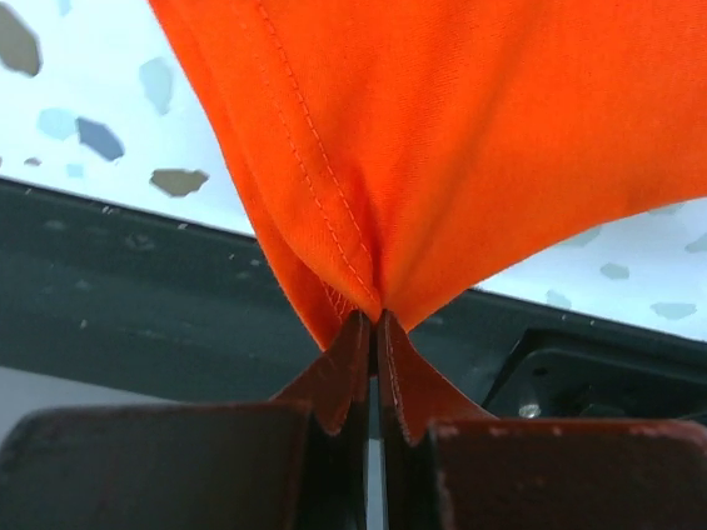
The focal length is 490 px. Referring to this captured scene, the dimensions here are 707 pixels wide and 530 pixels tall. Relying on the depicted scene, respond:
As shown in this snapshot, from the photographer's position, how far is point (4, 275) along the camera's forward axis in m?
0.200

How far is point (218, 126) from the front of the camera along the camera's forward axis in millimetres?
139

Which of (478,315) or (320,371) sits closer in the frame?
(320,371)

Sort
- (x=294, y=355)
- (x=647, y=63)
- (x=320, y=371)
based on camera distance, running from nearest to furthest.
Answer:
(x=320, y=371)
(x=647, y=63)
(x=294, y=355)

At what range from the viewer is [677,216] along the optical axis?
0.154 metres

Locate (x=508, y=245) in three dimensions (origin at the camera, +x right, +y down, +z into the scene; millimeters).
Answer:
(50, -6, 155)

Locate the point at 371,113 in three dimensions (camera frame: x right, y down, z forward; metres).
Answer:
(0.005, -0.042, 0.136)

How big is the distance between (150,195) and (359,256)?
3.08 inches

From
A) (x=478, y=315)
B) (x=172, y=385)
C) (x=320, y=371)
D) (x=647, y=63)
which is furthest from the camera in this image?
(x=172, y=385)

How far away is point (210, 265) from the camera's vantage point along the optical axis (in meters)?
0.186

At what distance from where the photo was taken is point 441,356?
209mm

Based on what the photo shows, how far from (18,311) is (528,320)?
8.38 inches

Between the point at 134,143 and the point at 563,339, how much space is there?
173 millimetres

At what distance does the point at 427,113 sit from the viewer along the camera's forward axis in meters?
0.133

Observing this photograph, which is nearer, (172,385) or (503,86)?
(503,86)

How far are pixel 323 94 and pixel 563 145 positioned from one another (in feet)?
0.229

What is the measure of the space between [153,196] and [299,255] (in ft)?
0.207

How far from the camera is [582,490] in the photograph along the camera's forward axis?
30mm

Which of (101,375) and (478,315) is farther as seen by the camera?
(101,375)

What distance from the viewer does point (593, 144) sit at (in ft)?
0.448

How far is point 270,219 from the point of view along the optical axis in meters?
0.147

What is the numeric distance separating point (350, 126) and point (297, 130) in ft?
0.049

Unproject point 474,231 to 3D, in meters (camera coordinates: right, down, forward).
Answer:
(0.038, -0.010, 0.152)
